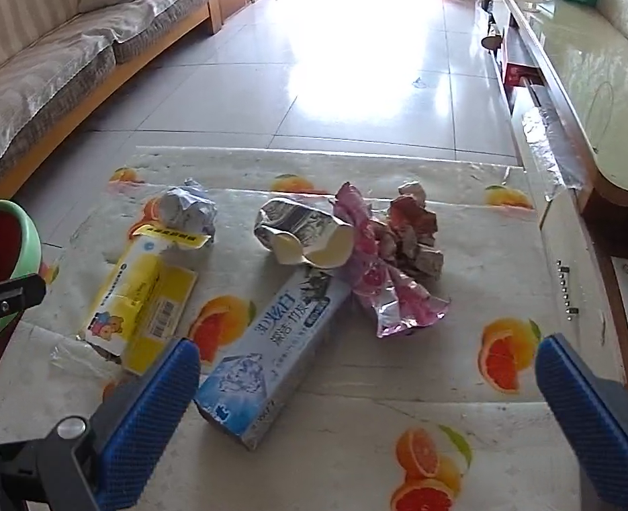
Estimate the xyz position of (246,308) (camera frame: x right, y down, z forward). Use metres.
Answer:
(-0.059, 0.046, 0.354)

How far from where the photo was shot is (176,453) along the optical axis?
27.2cm

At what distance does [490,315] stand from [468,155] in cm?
96.9

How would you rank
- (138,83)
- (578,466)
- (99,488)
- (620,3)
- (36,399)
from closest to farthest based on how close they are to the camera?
(99,488) → (578,466) → (36,399) → (620,3) → (138,83)

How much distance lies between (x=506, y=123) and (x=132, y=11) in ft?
5.133

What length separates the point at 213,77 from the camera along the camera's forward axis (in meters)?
1.655

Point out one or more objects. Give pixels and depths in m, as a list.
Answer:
- grey crumpled wrapper [187,206]: 0.363 m
- yellow carton [140,301]: 0.314 m
- crumpled paper cup [305,229]: 0.357 m
- orange-print cloth [372,486]: 0.247 m
- blue-white toothpaste box [271,358]: 0.282 m
- long low cabinet [594,81]: 0.687 m

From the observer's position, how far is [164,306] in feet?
1.140

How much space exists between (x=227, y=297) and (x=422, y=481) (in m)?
0.223

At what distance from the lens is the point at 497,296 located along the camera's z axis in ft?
1.091

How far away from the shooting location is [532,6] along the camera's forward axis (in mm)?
1056

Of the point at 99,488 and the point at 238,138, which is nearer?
the point at 99,488

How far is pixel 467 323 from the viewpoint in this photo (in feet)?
1.055

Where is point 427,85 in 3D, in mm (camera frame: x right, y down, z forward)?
(436, -668, 1479)

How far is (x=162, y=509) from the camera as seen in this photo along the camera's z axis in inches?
9.55

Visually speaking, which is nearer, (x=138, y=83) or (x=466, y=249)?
(x=466, y=249)

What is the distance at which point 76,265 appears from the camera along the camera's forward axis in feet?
1.324

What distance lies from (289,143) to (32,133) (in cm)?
84.8
